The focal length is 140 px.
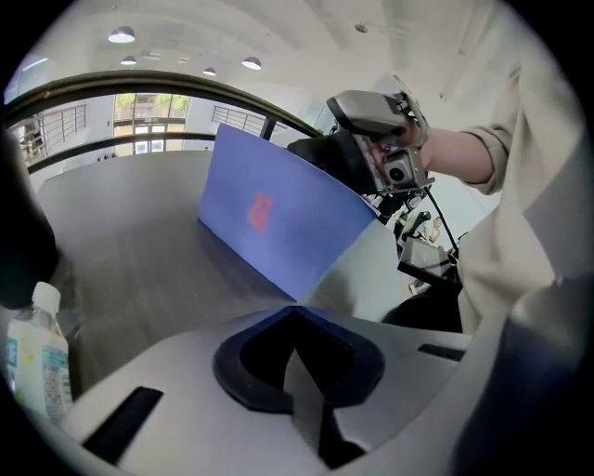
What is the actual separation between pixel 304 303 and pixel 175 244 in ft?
0.66

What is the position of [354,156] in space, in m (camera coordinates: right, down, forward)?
(0.068, -0.095, 0.140)

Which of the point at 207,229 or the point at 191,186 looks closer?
the point at 207,229

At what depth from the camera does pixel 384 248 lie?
0.48 metres

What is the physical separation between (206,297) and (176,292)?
35mm

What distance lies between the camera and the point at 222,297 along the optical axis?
0.486 feet

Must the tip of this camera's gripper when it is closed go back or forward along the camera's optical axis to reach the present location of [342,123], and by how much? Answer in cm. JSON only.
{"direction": "back", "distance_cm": 3.4}

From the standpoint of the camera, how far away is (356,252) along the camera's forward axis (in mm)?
359

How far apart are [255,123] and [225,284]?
205.71 inches

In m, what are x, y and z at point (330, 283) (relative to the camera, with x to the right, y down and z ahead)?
(0.065, 0.079, 0.241)

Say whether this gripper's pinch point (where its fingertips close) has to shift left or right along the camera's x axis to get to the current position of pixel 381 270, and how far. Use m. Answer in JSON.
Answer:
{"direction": "right", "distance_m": 0.238}

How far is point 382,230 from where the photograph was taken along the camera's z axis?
2.085 feet

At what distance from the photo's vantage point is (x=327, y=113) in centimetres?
354.3

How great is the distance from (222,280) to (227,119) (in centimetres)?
636.2

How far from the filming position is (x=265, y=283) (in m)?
0.19

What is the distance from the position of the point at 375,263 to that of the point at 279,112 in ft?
2.84

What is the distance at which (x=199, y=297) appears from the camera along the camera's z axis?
0.442 ft

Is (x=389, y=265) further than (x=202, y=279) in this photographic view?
Yes

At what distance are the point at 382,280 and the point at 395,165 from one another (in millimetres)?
295

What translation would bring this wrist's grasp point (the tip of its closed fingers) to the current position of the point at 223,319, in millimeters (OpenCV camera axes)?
(-86, 34, 21)

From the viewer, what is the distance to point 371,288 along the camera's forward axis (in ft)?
0.91

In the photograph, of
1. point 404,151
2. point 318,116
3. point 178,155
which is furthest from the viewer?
point 318,116

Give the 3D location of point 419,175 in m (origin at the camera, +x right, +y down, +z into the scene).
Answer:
(0.143, -0.074, 0.122)

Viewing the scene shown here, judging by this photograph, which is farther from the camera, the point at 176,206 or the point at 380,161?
the point at 176,206

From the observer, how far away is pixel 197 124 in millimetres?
3939

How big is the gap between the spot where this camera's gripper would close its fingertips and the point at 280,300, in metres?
0.08

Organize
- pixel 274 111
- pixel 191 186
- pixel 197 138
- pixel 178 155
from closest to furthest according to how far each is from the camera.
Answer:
1. pixel 191 186
2. pixel 178 155
3. pixel 197 138
4. pixel 274 111
